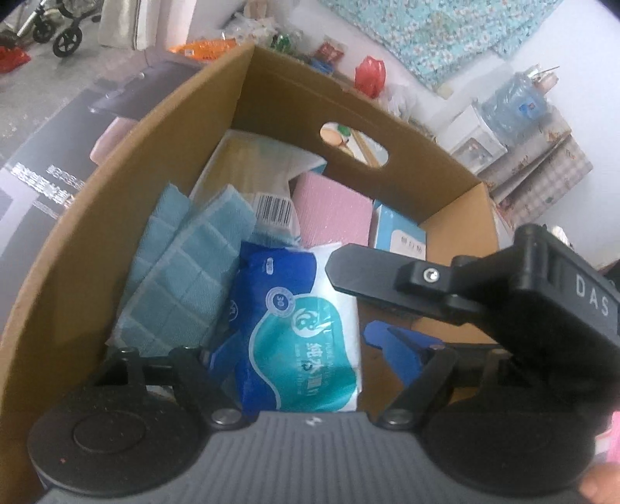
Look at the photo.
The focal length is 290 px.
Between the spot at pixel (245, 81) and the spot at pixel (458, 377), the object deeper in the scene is the spot at pixel (245, 81).
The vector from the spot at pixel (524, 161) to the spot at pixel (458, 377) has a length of 72 inches.
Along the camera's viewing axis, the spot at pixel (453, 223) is 12 inches out.
